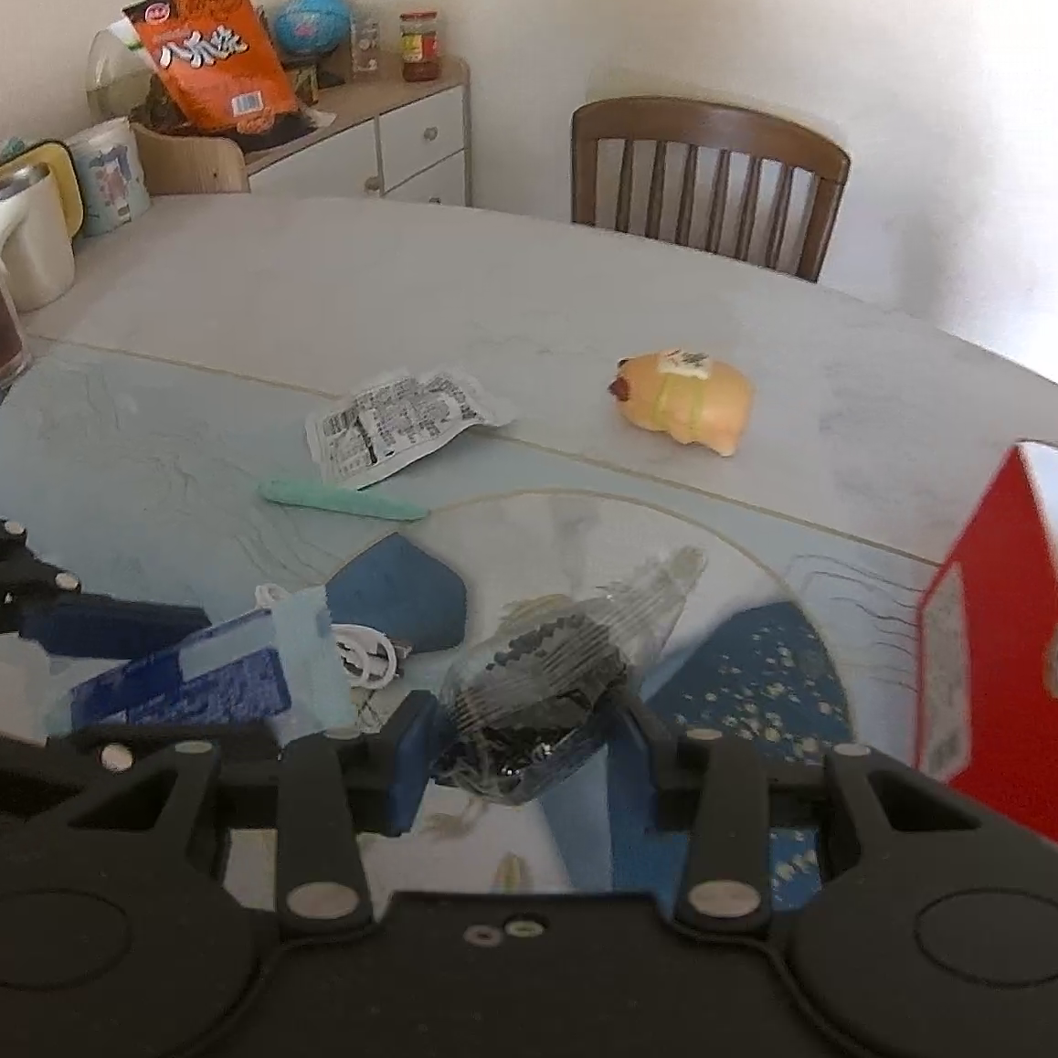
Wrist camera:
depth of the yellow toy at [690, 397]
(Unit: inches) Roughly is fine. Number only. 13
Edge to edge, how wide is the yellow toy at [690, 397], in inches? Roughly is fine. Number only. 2
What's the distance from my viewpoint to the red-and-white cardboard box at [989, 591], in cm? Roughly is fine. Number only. 21
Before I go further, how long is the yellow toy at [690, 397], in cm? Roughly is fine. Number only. 7
